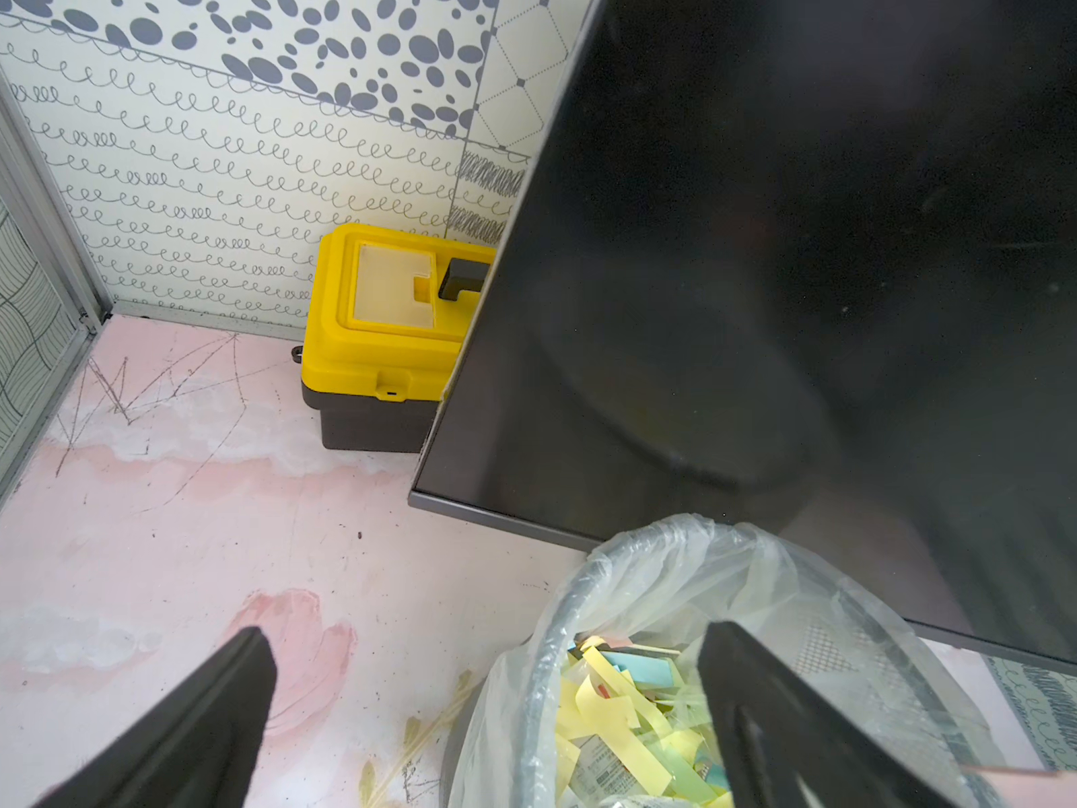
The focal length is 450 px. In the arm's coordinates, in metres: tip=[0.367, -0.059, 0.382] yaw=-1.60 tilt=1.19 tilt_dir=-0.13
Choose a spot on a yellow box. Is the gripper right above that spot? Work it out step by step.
Yellow box: pixel (386, 355)
Going straight down, the gripper lands at: (377, 764)
Offset right in the picture ≈ -0.042 m
Offset up in the picture ≈ 0.246 m
Picture right, in the arm's axes = (cos(yaw), sin(yaw)) = (cos(-1.60), sin(-1.60)) = (-0.029, -1.000)
Picture up, in the arm's axes = (-sin(yaw), cos(yaw)) = (1.000, -0.029)
Move = offset right · picture right + offset up · picture up = -0.042 · (-0.029, -1.000) + 0.246 · (1.000, -0.029) = (0.247, 0.035) m
Goal = tip + move = (0.367, -0.059) + (0.247, 0.035) = (0.614, -0.024) m
Length of the move = √(0.247² + 0.035²) = 0.249 m
Lined up (within 0.02 m)? 0.249 ≥ 0.02, so no
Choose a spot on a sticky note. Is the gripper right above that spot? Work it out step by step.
Sticky note: pixel (602, 668)
Going straight down, the gripper lands at: (377, 764)
Offset right in the picture ≈ 0.154 m
Offset up in the picture ≈ 0.051 m
Picture right, in the arm's axes = (cos(yaw), sin(yaw)) = (cos(-1.60), sin(-1.60)) = (-0.029, -1.000)
Picture up, in the arm's axes = (-sin(yaw), cos(yaw)) = (1.000, -0.029)
Move = offset right · picture right + offset up · picture up = 0.154 · (-0.029, -1.000) + 0.051 · (1.000, -0.029) = (0.047, -0.155) m
Goal = tip + move = (0.367, -0.059) + (0.047, -0.155) = (0.414, -0.214) m
Length of the move = √(0.047² + (-0.155)²) = 0.162 m
Lined up (within 0.02 m)? 0.162 ≥ 0.02, so no
